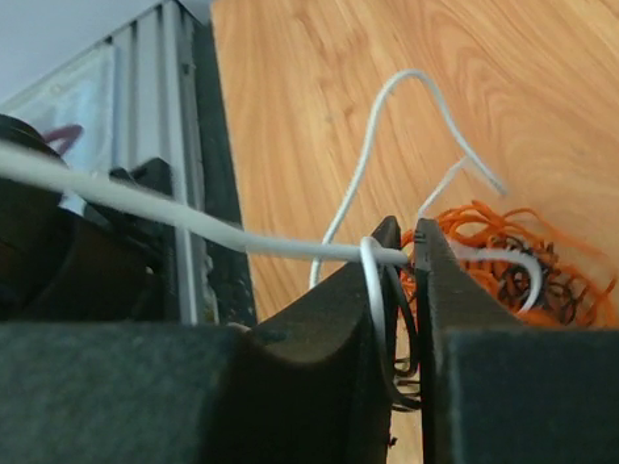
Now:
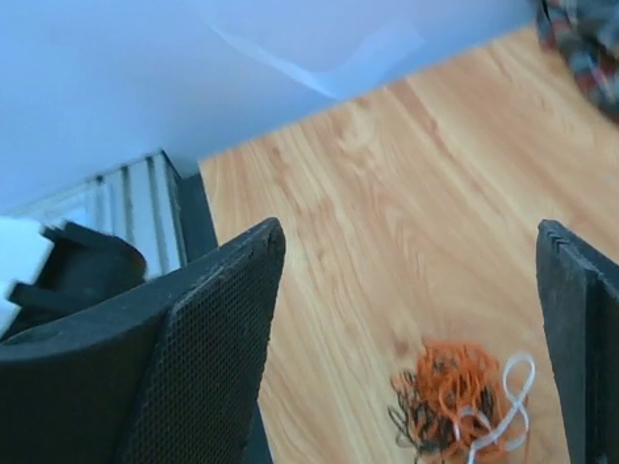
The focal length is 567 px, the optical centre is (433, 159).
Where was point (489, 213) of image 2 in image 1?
[606, 20]
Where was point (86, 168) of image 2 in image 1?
[90, 30]
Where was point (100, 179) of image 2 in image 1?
[109, 41]
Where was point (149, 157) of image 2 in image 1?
[158, 5]
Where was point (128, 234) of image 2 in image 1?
[130, 106]
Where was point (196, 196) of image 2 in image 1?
[208, 48]
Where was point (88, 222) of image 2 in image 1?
[93, 95]
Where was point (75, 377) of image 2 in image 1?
on the gripper
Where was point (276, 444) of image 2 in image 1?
hidden
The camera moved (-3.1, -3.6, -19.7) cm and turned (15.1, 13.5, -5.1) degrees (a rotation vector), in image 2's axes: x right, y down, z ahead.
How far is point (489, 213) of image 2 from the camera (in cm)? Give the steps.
In image 1: (606, 20)
Lens distortion: small
With the camera's turn undone = (606, 20) rotated by (-15.1, -13.5, 5.1) degrees = (469, 184)
Disparity in y = 184 - 213 = -29 px
Pixels from centre = 184 - 159 = 25 px
Depth = (focal length * move down - pixels from centre * move ahead) / disparity = (567 * (-3.6) - 25 * (-19.7)) / (-29) = (-2041.2 - (-492.5)) / (-29) = -1548.7 / (-29) = 53.4 cm
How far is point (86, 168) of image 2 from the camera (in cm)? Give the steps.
In image 1: (90, 30)
Lens distortion: small
With the camera's turn undone = (90, 30) rotated by (-15.1, -13.5, 5.1) degrees = (-100, 131)
Disparity in x = -100 - 86 = -186 px
Pixels from centre = -100 - 433 = -533 px
Depth = (focal length * move right - pixels from centre * move ahead) / disparity = (567 * (-3.1) - (-533) * (-19.7)) / (-186) = (-1757.7 - 10500.1) / (-186) = -12257.8 / (-186) = 65.9 cm
